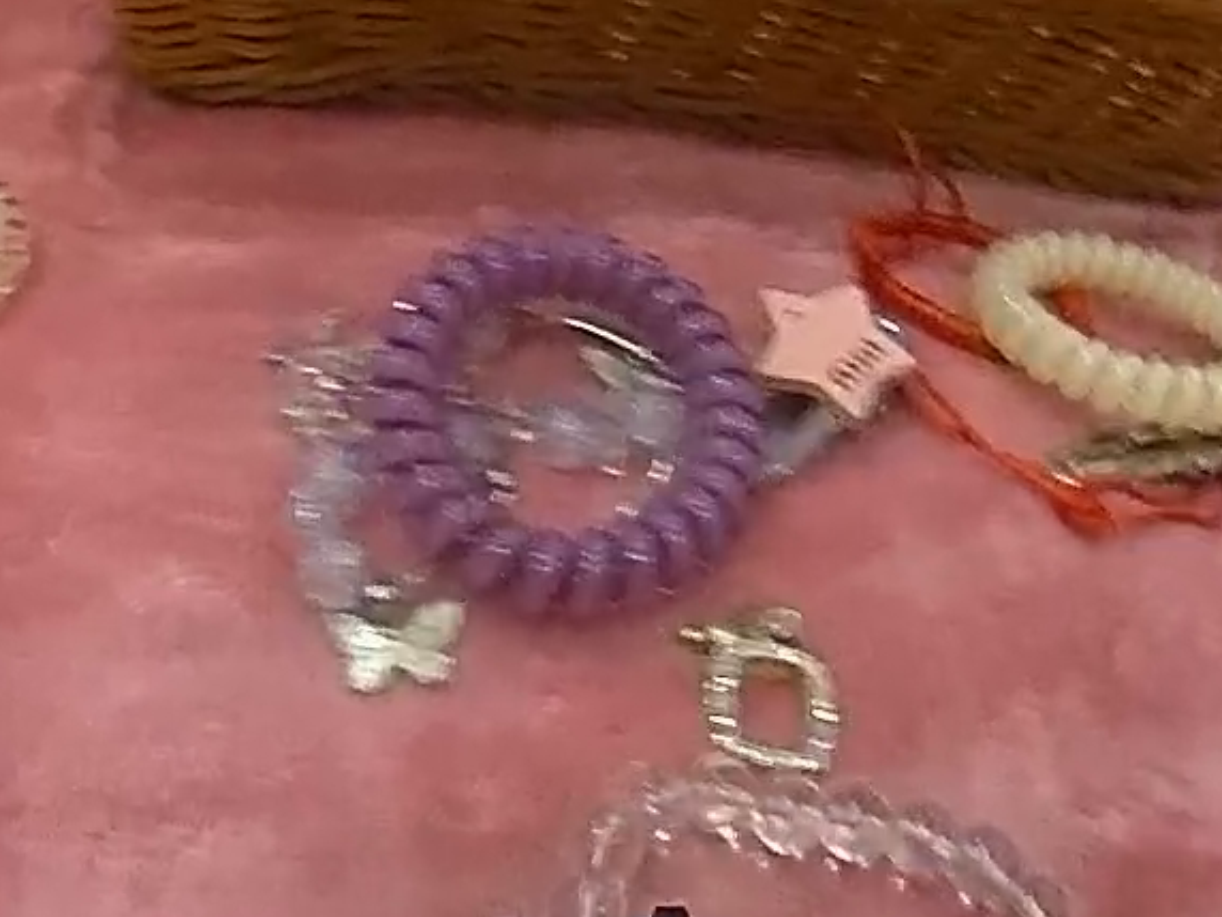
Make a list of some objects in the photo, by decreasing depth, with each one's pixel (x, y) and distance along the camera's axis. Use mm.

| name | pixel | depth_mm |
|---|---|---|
| pink star hair clip | [829, 351] | 181 |
| purple spiral hair tie | [449, 507] | 152 |

